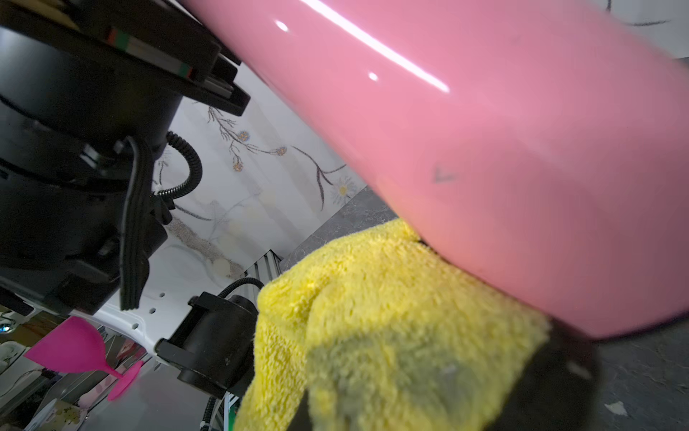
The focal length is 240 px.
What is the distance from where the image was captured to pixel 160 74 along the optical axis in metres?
0.097

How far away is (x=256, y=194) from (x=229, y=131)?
140 millimetres

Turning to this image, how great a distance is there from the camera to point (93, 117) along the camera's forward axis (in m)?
0.099

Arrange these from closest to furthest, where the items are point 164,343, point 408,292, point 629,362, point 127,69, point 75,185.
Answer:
1. point 408,292
2. point 127,69
3. point 75,185
4. point 629,362
5. point 164,343

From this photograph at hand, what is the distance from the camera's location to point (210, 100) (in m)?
0.124

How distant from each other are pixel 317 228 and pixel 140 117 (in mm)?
543

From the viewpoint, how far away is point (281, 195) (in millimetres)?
596

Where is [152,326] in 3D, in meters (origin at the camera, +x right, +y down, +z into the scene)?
(-0.207, 0.115, 0.254)

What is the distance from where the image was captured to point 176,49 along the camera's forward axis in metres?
0.094

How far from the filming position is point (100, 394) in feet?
1.729

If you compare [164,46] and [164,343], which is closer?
[164,46]

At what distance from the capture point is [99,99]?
0.096 metres

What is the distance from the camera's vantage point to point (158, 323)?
256 millimetres

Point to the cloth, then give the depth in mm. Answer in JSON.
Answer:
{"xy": [392, 298], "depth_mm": 59}

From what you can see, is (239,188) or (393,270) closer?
(393,270)

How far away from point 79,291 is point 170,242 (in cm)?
45.0

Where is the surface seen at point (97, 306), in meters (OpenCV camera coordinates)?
(-0.165, 0.059, 0.158)

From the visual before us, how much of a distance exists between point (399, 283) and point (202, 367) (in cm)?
27.4
